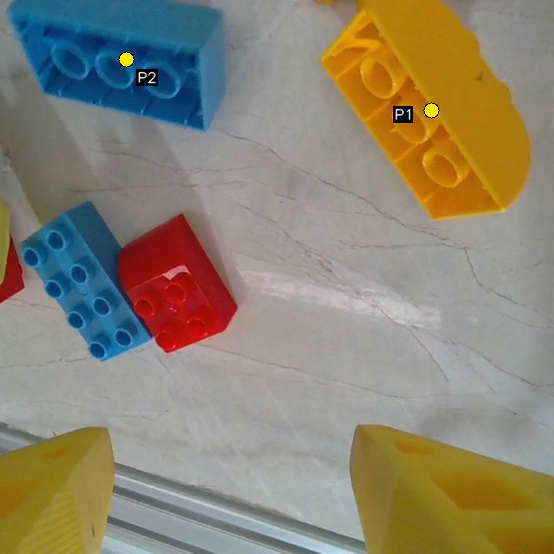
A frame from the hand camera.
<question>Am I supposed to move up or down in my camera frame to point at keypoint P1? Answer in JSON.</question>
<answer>{"result": "up"}</answer>
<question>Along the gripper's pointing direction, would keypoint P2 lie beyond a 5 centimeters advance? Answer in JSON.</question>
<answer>{"result": true}</answer>
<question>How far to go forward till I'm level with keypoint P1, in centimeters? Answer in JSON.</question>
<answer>{"result_cm": 6.2}</answer>
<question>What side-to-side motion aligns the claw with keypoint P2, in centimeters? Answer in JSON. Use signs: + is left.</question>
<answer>{"left_cm": 3.1}</answer>
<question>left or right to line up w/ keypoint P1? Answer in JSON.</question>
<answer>{"result": "right"}</answer>
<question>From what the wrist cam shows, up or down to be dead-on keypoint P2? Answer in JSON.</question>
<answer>{"result": "up"}</answer>
